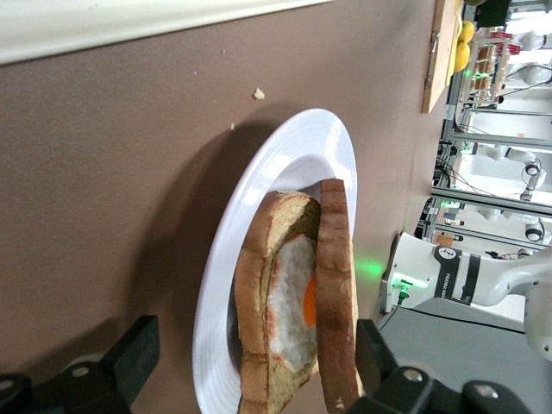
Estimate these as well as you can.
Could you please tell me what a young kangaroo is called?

A young kangaroo is called a joey.

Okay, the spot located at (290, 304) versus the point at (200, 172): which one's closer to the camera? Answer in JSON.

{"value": "point at (200, 172)"}

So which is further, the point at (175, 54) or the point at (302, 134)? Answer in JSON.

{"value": "point at (302, 134)"}

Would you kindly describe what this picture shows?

A fried egg sandwich sits on a white plate on a brown table, with black gripper fingers at the edge and white robot arms in the background.

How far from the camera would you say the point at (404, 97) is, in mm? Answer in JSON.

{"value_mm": 583}

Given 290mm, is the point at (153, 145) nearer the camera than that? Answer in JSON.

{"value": true}

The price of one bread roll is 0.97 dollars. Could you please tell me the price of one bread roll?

One bread roll costs 0.97 dollars.

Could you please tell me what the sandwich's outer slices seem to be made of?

They seem to be made of bread with a brown crust.

